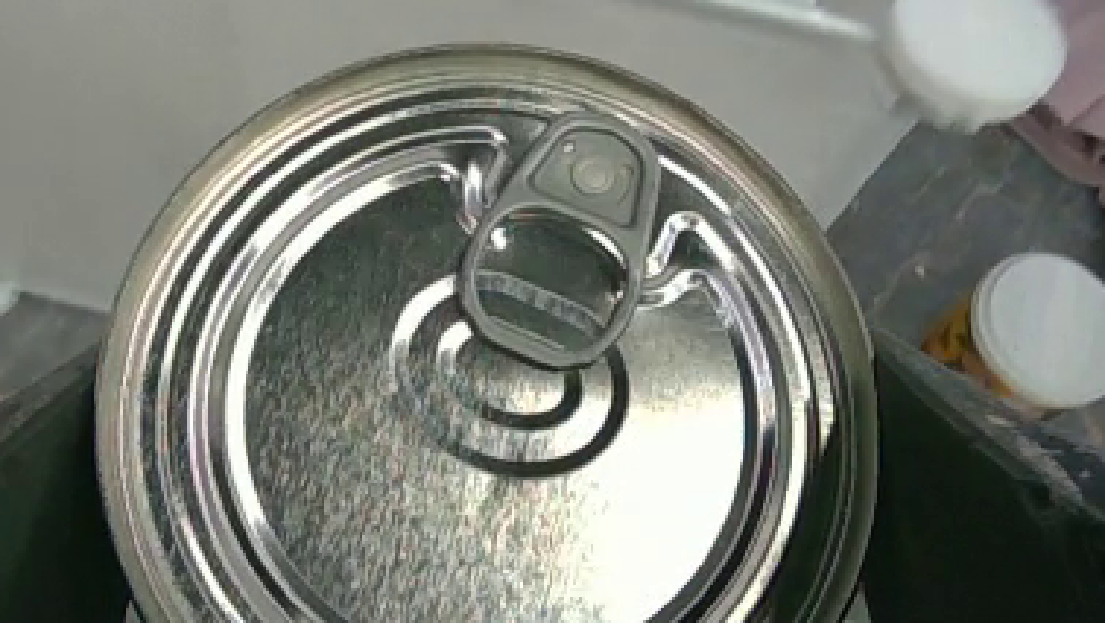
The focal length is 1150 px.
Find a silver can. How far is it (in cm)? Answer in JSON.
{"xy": [489, 402], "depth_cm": 12.0}
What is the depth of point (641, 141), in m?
0.125
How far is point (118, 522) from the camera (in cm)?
11.3
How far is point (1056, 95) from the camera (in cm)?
57.1
